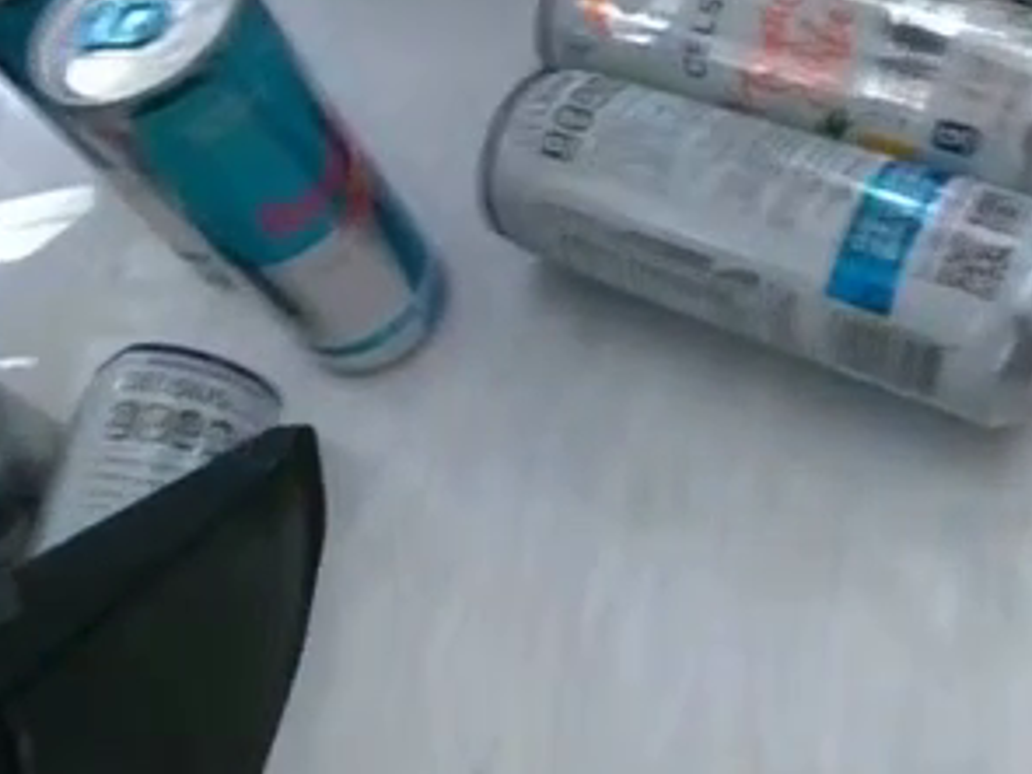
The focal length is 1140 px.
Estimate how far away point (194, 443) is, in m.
0.300
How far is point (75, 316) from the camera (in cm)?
40.3
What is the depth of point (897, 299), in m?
0.266
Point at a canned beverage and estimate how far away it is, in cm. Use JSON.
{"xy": [914, 71], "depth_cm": 29.7}
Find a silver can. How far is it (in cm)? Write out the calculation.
Pixel: (890, 267)
Endpoints: (739, 334), (811, 137)
Span in the image = √((811 - 739)² + (334 - 137)²) = 210 px
True span ≈ 5.4 cm
Distance = focal length × true span / span in the image = 1140 × 5.4 / 210 = 29.3 cm
